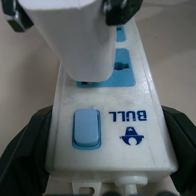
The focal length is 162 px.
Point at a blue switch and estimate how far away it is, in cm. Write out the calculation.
Pixel: (87, 127)
Endpoints: (86, 108), (86, 146)
Apparent size = 146 − 108 = 38 px
Real size ≈ 1.8 cm
Distance = focal length × real size ÷ apparent size = 162 × 1.8 ÷ 38 = 7.7 cm
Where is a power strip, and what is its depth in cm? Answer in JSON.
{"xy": [121, 118], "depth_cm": 7.9}
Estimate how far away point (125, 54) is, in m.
0.103
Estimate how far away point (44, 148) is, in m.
0.071
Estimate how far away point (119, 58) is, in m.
0.100
